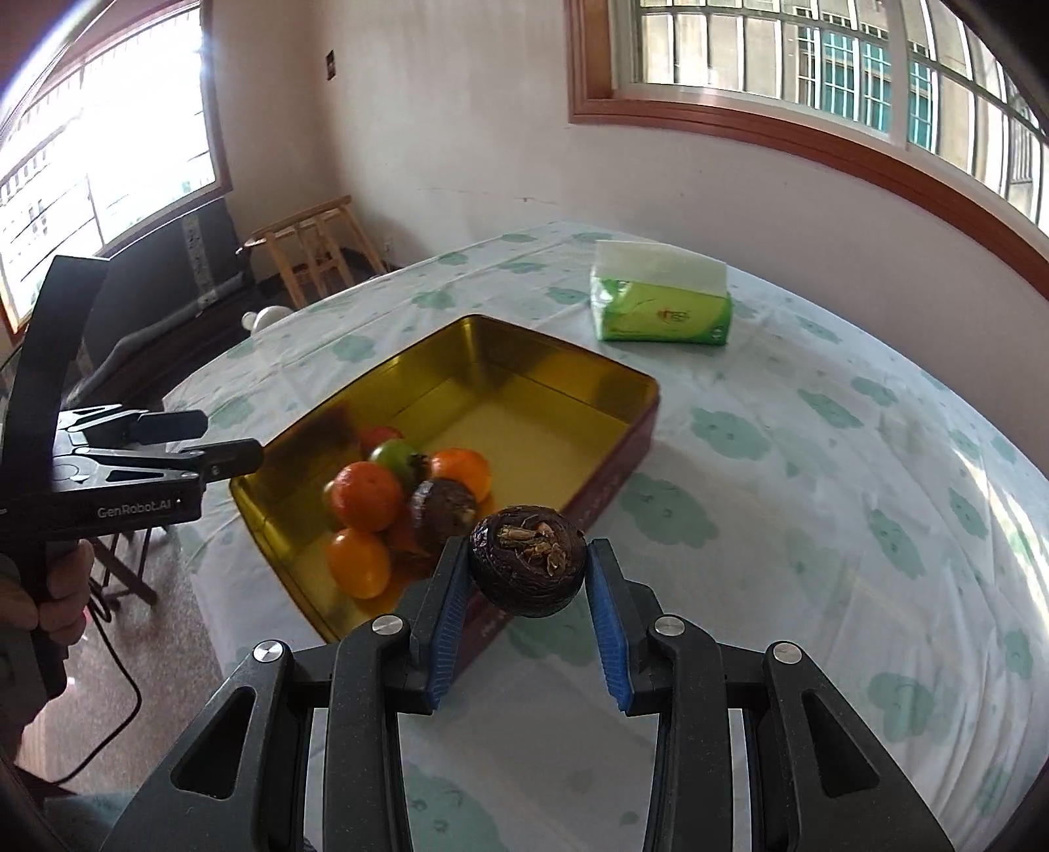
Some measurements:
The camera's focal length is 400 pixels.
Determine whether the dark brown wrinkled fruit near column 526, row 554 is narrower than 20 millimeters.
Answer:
no
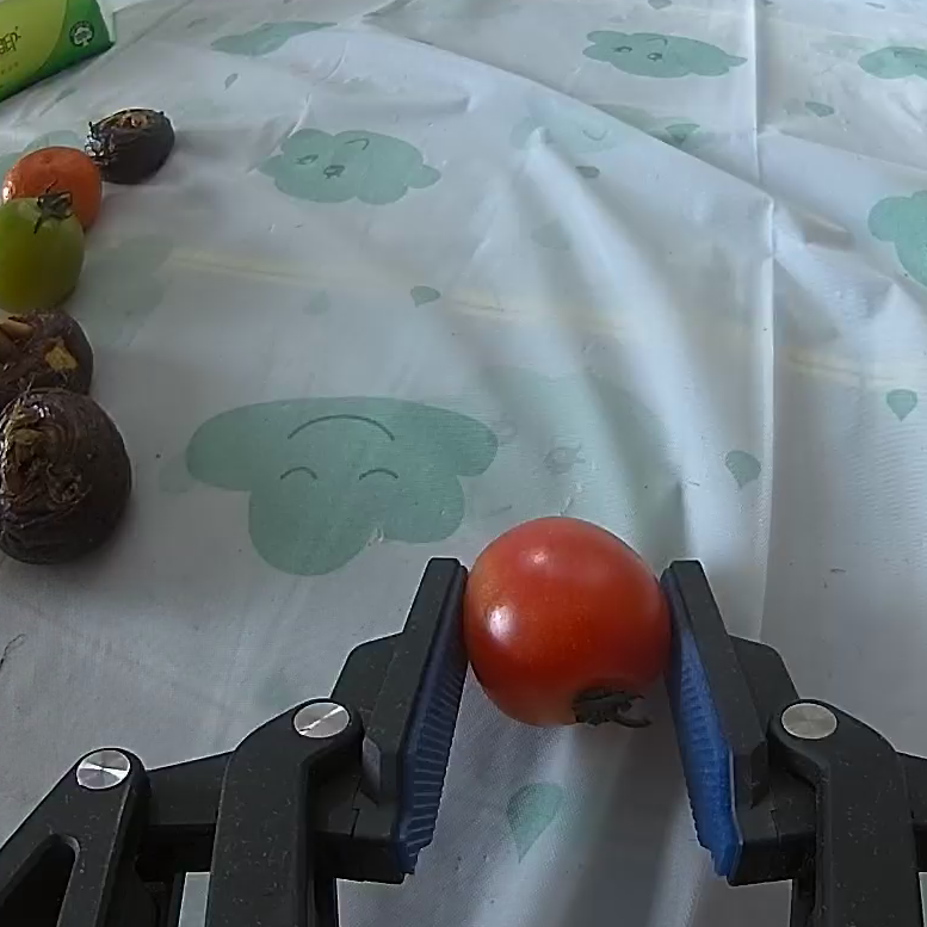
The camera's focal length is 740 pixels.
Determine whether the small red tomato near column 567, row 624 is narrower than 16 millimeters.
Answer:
no
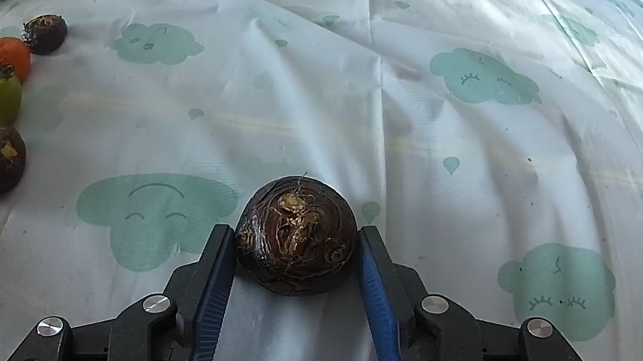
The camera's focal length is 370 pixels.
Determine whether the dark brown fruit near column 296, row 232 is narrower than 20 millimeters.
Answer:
no
